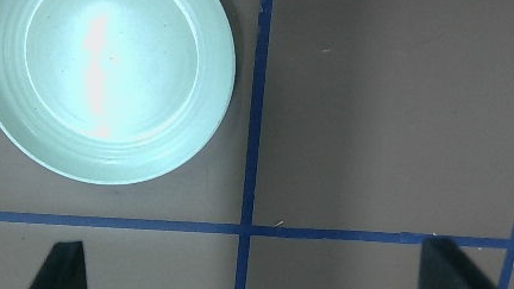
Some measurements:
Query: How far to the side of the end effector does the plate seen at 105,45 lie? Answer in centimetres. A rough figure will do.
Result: 10 centimeters to the left
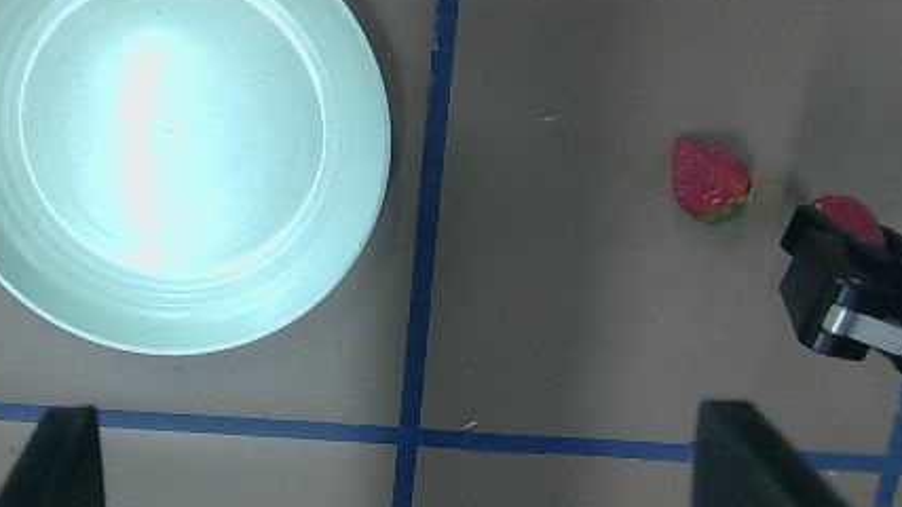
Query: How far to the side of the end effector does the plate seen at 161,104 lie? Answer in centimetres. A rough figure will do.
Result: 9 centimeters to the left
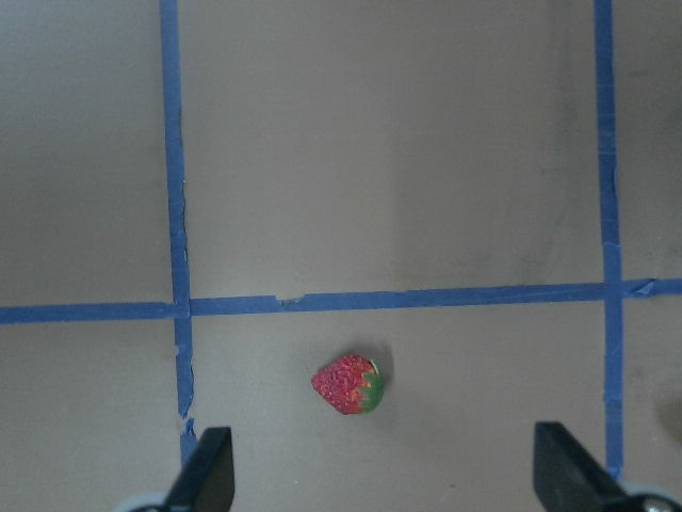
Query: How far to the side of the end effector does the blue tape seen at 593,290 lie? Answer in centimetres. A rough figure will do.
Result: 13 centimeters to the right
